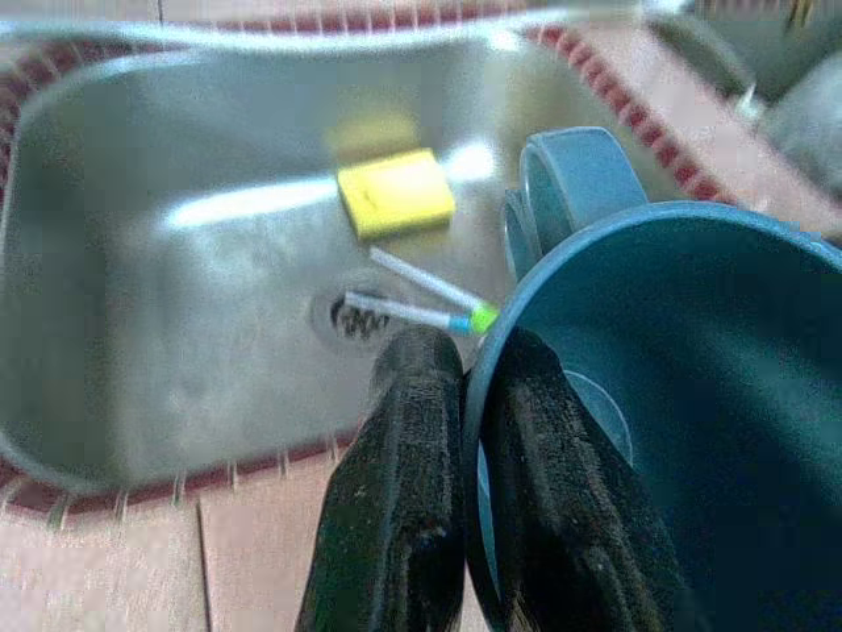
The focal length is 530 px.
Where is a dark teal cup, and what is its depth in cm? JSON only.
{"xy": [688, 316], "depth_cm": 10.2}
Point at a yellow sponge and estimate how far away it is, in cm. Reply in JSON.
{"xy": [396, 194], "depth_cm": 48.8}
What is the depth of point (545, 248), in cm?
10.2
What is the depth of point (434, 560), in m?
0.051
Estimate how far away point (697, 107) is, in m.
0.384
